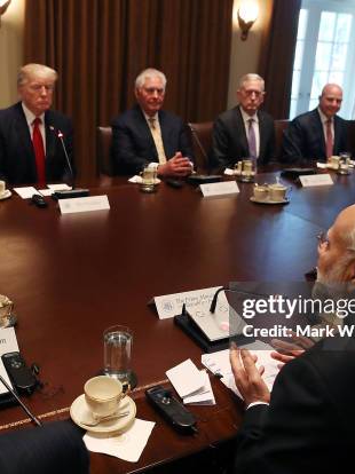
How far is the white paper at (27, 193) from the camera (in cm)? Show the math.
Edges: (12, 189), (39, 193)
Actual span ≈ 12.7 cm
Apparent span = √((39 - 12)² + (193 - 189)²) = 27 px
Focal length ≈ 510 px
Depth = focal length · actual span / apparent span = 510 · 12.7 / 27 = 239.9 cm
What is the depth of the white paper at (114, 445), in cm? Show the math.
Edges: (83, 437), (149, 437)
Actual span ≈ 12.0 cm
Apparent span = 149 - 83 = 66 px
Depth = focal length · actual span / apparent span = 510 · 12.0 / 66 = 92.7 cm
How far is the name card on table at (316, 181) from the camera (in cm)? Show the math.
Edges: (299, 181), (332, 179)
Actual span ≈ 18.6 cm
Apparent span = √((332 - 299)² + (181 - 179)²) = 33 px
Depth = focal length · actual span / apparent span = 510 · 18.6 / 33 = 287.5 cm
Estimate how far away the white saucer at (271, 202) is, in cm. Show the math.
Edges: (249, 200), (289, 202)
Actual span ≈ 18.7 cm
Apparent span = √((289 - 249)² + (202 - 200)²) = 40 px
Depth = focal length · actual span / apparent span = 510 · 18.7 / 40 = 238.4 cm
